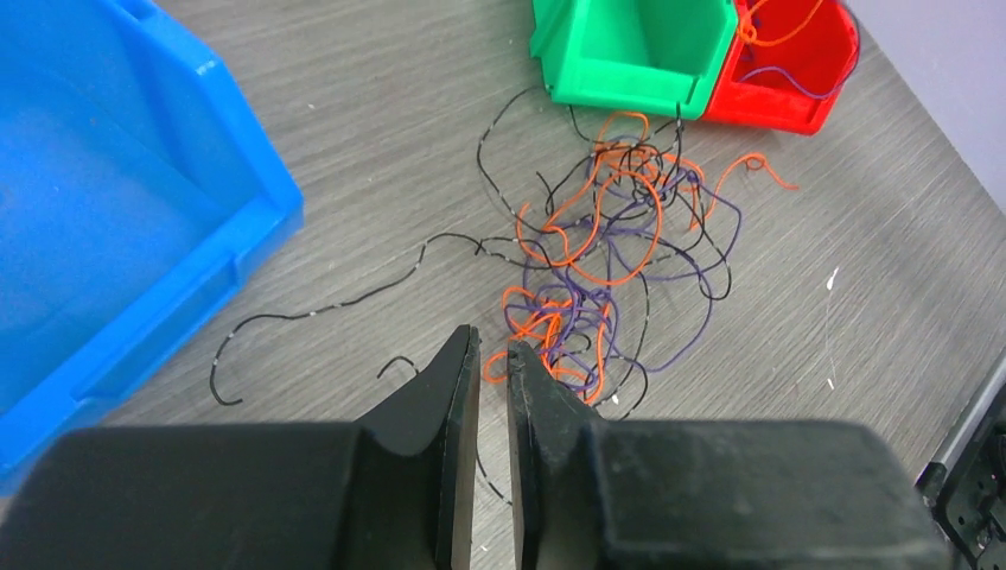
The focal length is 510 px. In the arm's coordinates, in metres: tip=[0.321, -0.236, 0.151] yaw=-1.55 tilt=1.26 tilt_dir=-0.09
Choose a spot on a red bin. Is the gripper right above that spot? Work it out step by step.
Red bin: pixel (784, 106)
Going straight down, the gripper lands at: (413, 410)
Error right in the image ≈ 0.263 m
Error up in the image ≈ 0.234 m
Image right, in the arm's axes = (cos(yaw), sin(yaw)) = (cos(-1.55), sin(-1.55)) = (0.021, -1.000)
Image up, in the arm's axes = (-sin(yaw), cos(yaw)) = (1.000, 0.021)
Move = error right × image right + error up × image up = 0.263 × (0.021, -1.000) + 0.234 × (1.000, 0.021) = (0.240, -0.258) m
Goal = tip + move = (0.321, -0.236) + (0.240, -0.258) = (0.561, -0.494) m
Distance to move = √(0.240² + (-0.258)²) = 0.352 m
Lined up (within 0.02 m)? 0.352 ≥ 0.02, so no
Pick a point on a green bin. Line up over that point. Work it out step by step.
Green bin: pixel (648, 44)
Going straight down, the gripper lands at: (413, 410)
Error right in the image ≈ 0.169 m
Error up in the image ≈ 0.296 m
Image right, in the arm's axes = (cos(yaw), sin(yaw)) = (cos(-1.55), sin(-1.55)) = (0.021, -1.000)
Image up, in the arm's axes = (-sin(yaw), cos(yaw)) = (1.000, 0.021)
Move = error right × image right + error up × image up = 0.169 × (0.021, -1.000) + 0.296 × (1.000, 0.021) = (0.300, -0.163) m
Goal = tip + move = (0.321, -0.236) + (0.300, -0.163) = (0.621, -0.399) m
Distance to move = √(0.300² + (-0.163)²) = 0.341 m
Lined up before moving (within 0.02 m)? 0.341 ≥ 0.02, so no
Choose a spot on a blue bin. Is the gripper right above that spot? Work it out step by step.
Blue bin: pixel (152, 202)
Going straight down, the gripper lands at: (413, 410)
Error right in the image ≈ -0.140 m
Error up in the image ≈ 0.095 m
Image right, in the arm's axes = (cos(yaw), sin(yaw)) = (cos(-1.55), sin(-1.55)) = (0.021, -1.000)
Image up, in the arm's axes = (-sin(yaw), cos(yaw)) = (1.000, 0.021)
Move = error right × image right + error up × image up = -0.140 × (0.021, -1.000) + 0.095 × (1.000, 0.021) = (0.092, 0.142) m
Goal = tip + move = (0.321, -0.236) + (0.092, 0.142) = (0.413, -0.094) m
Distance to move = √(0.092² + 0.142²) = 0.169 m
Lined up (within 0.02 m)? 0.169 ≥ 0.02, so no
